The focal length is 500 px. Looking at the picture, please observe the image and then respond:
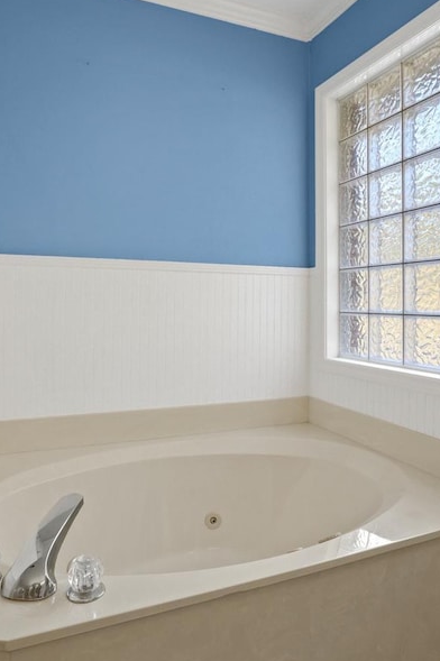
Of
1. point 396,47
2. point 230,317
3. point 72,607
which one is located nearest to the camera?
point 72,607

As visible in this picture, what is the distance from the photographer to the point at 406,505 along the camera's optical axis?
1496 millimetres

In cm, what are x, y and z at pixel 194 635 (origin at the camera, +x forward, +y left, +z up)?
(108, 5, -64)

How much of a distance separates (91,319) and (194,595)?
4.01 ft

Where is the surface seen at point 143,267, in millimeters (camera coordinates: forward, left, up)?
(2092, 322, 267)

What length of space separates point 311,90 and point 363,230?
2.56 ft

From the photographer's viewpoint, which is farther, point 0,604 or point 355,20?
point 355,20

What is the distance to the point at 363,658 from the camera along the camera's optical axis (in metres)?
1.27

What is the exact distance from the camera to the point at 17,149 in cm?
189

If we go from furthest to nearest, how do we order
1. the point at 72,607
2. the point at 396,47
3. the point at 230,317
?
the point at 230,317
the point at 396,47
the point at 72,607

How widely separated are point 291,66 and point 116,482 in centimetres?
204

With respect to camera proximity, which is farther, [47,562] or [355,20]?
[355,20]

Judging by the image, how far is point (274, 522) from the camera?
2.06 metres

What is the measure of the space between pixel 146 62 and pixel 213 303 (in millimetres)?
1067

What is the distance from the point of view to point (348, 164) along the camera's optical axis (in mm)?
2247

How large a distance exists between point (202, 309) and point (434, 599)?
1.35 meters

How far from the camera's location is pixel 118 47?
202 centimetres

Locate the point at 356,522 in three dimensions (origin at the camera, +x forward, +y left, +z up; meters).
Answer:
(1.80, -0.48, -0.68)

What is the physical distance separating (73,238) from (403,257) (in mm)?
1304

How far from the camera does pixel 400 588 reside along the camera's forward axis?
4.30 ft

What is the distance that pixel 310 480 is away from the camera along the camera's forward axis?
2044 millimetres

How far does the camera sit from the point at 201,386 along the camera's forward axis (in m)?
2.23
